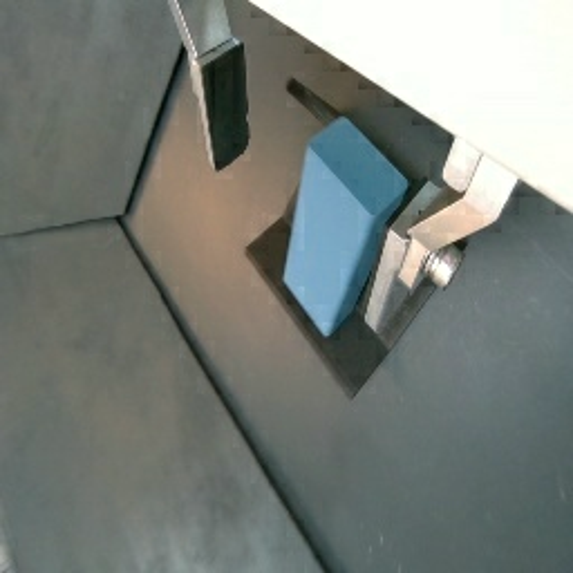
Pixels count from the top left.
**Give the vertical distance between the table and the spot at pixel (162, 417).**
4.5 cm

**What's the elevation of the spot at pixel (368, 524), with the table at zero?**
0.0 cm

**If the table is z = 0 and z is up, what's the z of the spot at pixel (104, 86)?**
4.5 cm

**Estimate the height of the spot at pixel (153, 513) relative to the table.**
7.5 cm

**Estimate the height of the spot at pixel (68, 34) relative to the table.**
7.1 cm

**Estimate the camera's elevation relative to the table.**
26.2 cm

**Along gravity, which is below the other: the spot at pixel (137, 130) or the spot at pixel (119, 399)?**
the spot at pixel (137, 130)

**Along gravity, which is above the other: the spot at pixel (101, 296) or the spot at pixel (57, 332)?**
the spot at pixel (57, 332)

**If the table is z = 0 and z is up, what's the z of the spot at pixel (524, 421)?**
0.0 cm

